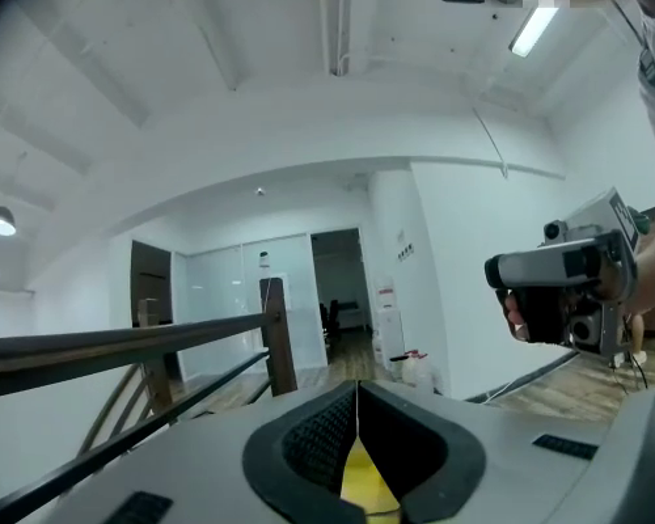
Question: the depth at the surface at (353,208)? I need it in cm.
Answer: Roughly 403.9 cm.

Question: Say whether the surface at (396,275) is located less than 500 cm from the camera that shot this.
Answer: Yes.

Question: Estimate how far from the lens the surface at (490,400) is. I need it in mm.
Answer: Roughly 1155 mm.

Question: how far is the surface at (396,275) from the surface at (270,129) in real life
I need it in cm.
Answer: Roughly 239.9 cm.

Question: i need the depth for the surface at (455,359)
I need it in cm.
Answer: Roughly 134.3 cm.

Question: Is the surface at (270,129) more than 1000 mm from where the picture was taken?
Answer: Yes.

